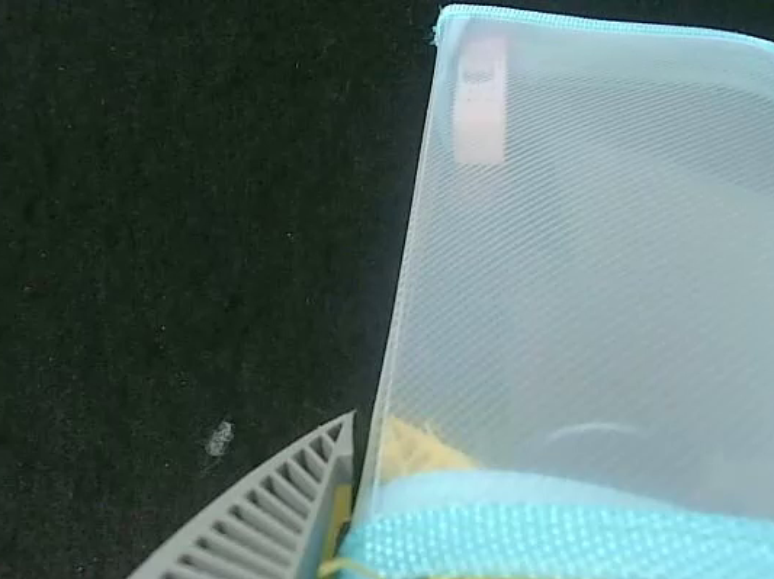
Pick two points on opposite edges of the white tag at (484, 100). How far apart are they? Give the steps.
Real size ≈ 1.7 cm
Edges: (455, 100), (504, 100)
Size in the image = 504 - 455 = 49 px
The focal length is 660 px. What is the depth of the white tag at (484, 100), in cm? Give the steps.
Depth = focal length · real size / size in the image = 660 · 1.7 / 49 = 22.9 cm
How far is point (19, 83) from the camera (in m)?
0.247
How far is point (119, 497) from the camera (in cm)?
22.9
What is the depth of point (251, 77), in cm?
24.8
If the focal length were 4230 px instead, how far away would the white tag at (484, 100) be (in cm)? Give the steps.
Depth = focal length · real size / size in the image = 4230 · 1.7 / 49 = 146.8 cm
